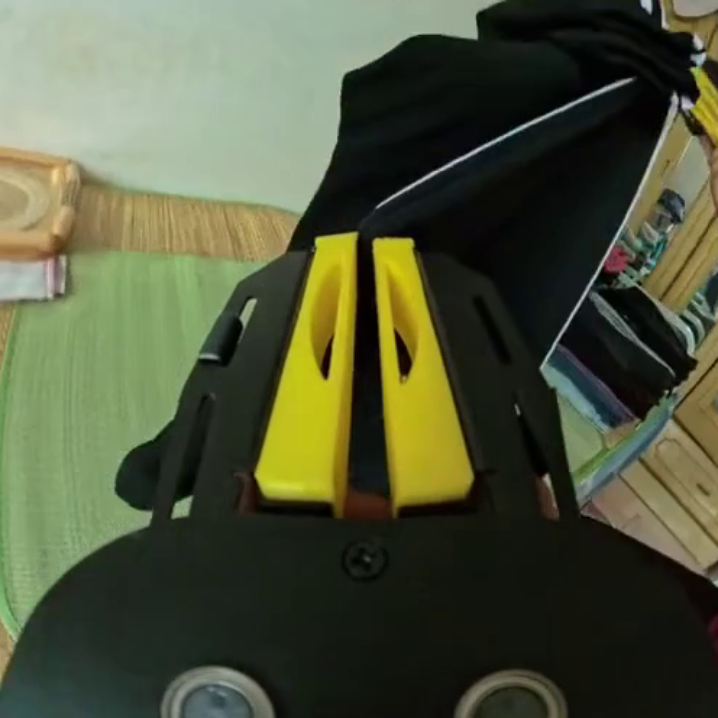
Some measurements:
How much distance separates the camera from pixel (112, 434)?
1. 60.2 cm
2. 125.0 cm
1
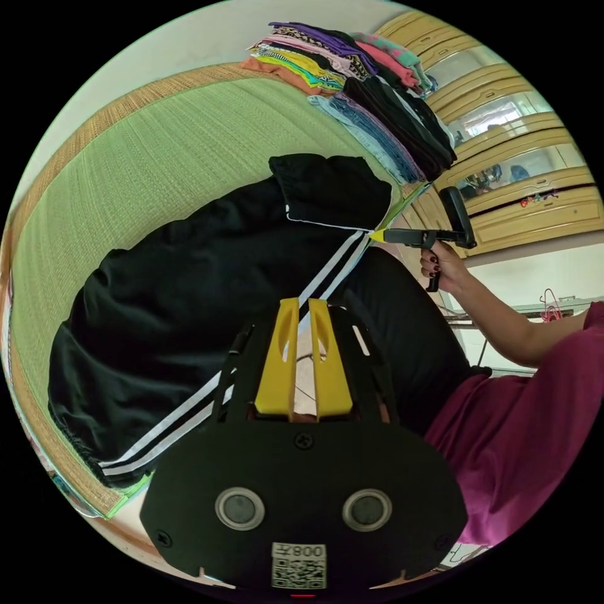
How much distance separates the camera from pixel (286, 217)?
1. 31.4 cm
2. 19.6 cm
1
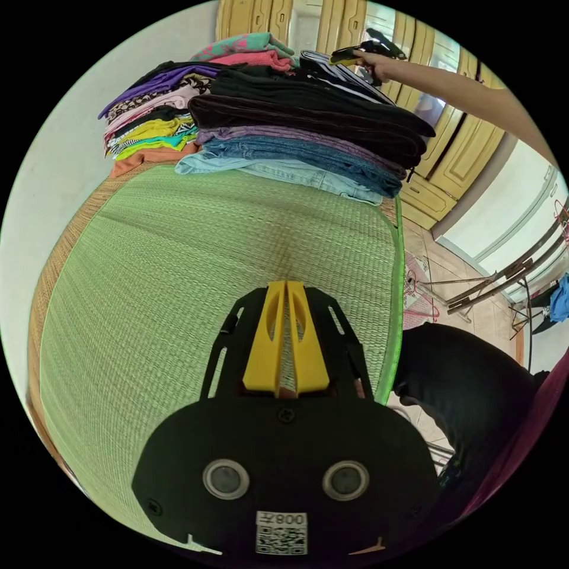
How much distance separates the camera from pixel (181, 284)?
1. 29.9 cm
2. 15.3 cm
2
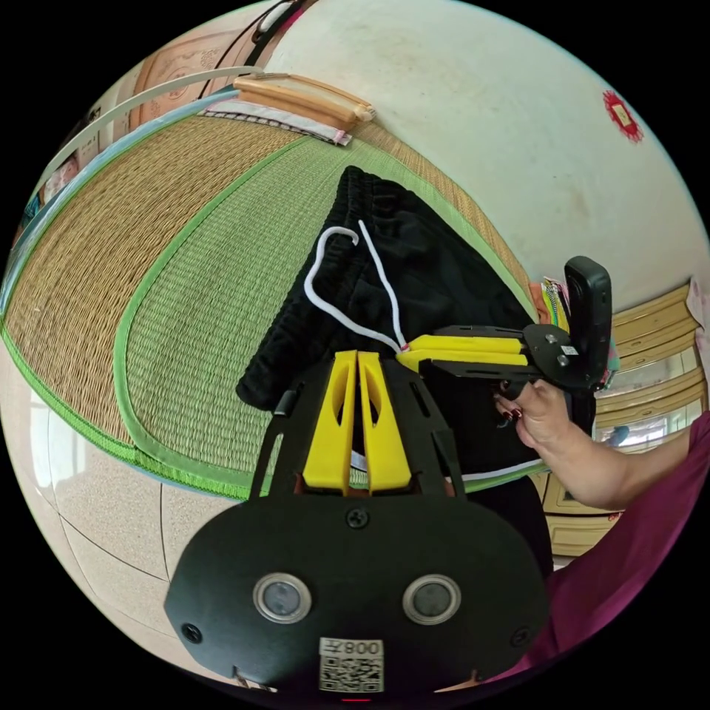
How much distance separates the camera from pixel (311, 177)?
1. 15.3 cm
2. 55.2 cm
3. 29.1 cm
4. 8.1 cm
3
